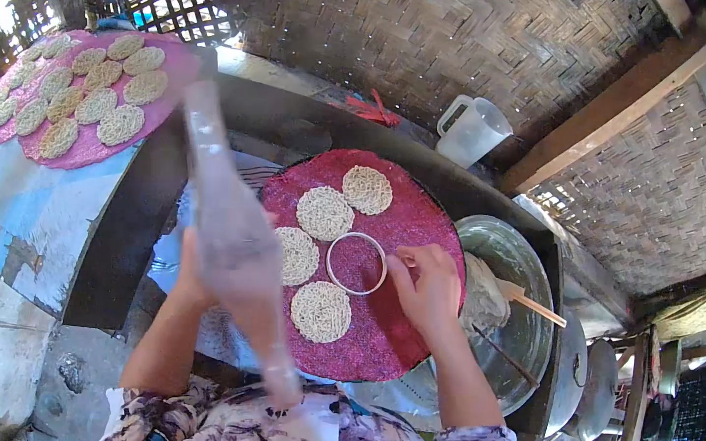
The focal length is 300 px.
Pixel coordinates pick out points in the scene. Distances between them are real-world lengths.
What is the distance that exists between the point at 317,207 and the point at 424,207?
185mm

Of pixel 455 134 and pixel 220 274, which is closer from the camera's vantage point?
pixel 220 274

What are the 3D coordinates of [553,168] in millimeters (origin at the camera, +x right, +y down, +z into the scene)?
(491, -138, 605)

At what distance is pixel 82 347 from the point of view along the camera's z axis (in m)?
0.85

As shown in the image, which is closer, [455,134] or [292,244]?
[292,244]

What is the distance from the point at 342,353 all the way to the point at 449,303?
0.15 meters

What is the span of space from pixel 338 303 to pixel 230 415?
0.651 feet

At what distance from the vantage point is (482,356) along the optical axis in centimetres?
67.5

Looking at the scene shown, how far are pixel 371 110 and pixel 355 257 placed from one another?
1.354 feet

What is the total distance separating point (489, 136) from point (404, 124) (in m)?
0.22

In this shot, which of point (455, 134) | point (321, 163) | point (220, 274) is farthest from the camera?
point (455, 134)

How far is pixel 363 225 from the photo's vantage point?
45.0 centimetres

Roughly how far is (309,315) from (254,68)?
0.60m

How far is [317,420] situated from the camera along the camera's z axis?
265mm

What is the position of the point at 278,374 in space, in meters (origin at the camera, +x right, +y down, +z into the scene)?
(-0.055, 0.116, 0.202)

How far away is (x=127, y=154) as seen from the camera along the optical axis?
0.33m

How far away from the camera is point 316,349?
1.166ft

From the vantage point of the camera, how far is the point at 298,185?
0.43 m

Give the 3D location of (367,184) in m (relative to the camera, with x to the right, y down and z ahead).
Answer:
(0.023, -0.056, 0.471)

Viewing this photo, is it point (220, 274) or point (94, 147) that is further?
point (94, 147)

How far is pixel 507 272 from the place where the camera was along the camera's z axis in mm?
695

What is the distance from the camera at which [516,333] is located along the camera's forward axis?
2.140 feet

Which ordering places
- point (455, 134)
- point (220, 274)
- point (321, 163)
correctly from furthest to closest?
point (455, 134) → point (321, 163) → point (220, 274)
